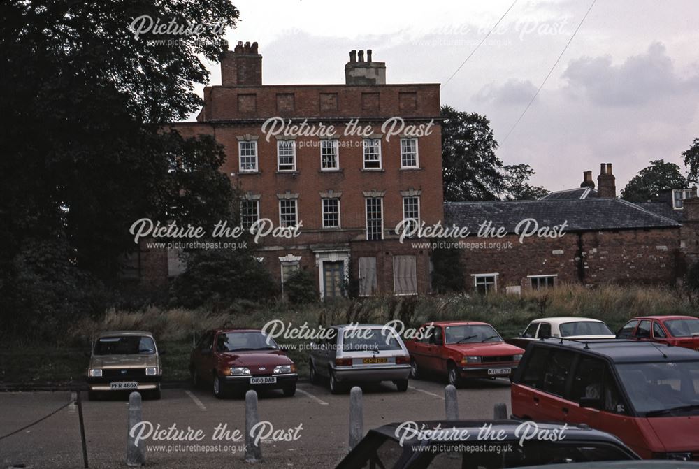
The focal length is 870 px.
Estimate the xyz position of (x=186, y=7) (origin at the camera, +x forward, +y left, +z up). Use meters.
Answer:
(24.91, 4.65, 6.50)

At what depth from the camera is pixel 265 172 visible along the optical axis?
51.8m

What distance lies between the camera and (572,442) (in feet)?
20.3

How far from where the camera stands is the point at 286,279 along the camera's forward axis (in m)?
49.7

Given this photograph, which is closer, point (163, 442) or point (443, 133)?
point (163, 442)

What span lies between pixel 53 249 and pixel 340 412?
54.2 ft

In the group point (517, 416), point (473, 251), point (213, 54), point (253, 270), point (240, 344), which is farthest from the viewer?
point (473, 251)

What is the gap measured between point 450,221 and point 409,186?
136 inches

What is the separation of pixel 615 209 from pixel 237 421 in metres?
43.8

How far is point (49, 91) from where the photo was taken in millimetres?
21906

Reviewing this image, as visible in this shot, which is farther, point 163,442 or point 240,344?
point 240,344

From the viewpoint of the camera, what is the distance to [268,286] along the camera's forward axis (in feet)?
149

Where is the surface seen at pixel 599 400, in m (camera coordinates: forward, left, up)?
(9.57, -2.75, -1.82)

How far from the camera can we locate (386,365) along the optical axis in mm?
20594

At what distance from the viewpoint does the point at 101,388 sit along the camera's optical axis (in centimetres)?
2028

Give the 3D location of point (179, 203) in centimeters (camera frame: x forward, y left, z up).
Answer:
(2616, 511, 92)

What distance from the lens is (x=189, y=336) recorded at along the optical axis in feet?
98.6

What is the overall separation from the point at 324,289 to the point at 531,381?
132 feet

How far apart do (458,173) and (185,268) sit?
3122cm

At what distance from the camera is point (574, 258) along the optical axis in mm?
53531

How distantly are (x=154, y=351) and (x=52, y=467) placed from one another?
9413 millimetres

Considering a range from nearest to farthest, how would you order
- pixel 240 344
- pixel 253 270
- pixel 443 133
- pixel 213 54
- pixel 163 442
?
pixel 163 442 → pixel 240 344 → pixel 213 54 → pixel 253 270 → pixel 443 133
